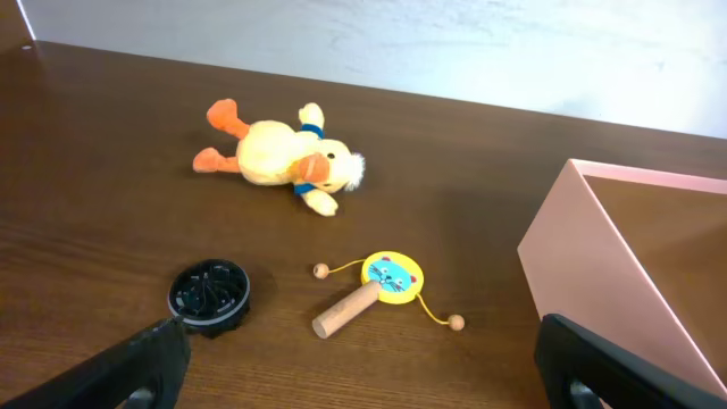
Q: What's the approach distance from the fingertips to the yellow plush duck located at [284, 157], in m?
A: about 0.251 meters
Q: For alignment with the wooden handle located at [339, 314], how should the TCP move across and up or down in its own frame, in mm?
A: left 17 millimeters, down 105 millimeters
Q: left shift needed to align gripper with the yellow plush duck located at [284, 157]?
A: yes
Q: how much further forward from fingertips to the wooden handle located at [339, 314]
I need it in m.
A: about 0.122 meters
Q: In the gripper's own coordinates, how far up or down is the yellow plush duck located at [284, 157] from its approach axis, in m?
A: down 0.037 meters
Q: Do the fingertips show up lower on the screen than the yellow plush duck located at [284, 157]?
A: yes
